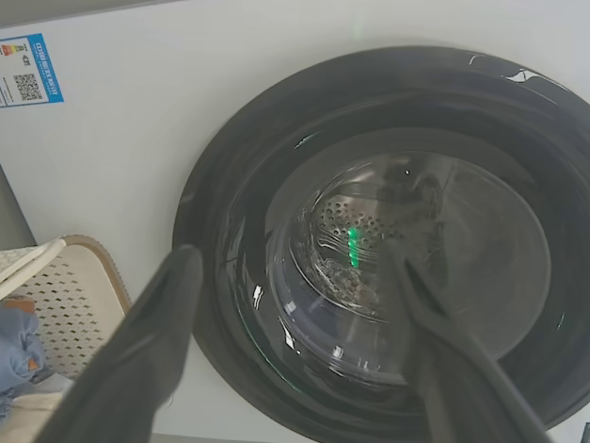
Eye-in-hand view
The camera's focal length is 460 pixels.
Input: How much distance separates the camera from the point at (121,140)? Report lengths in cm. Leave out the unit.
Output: 48.9
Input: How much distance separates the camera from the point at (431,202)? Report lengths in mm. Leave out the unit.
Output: 501
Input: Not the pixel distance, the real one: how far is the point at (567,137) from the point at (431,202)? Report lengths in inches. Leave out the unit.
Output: 6.0
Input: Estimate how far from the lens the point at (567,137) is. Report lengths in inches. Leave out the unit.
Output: 15.0
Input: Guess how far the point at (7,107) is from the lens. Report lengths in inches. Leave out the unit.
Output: 19.5
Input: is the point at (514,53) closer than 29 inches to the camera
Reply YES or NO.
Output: YES
